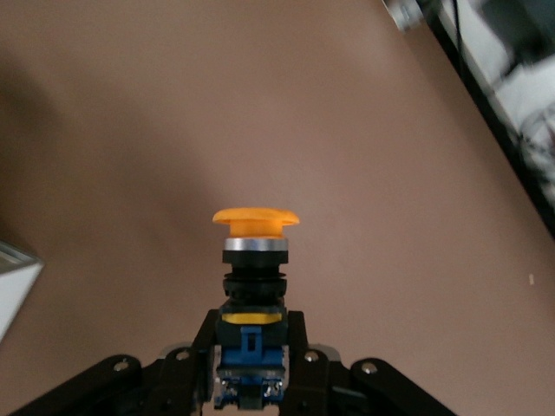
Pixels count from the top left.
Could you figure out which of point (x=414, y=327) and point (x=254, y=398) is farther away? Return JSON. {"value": "point (x=414, y=327)"}
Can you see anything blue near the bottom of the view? Yes, there is a blue piece near the bottom.
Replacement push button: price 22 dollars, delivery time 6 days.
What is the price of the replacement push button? 22 dollars
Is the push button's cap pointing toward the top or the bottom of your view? The cap is pointing toward the top of the view.
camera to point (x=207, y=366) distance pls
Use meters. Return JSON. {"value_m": 0.126}
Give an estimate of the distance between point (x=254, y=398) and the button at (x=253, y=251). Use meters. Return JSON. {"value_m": 0.054}
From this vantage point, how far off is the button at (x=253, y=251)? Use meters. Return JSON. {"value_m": 0.134}
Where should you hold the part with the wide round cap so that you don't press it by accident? By its body, not the cap
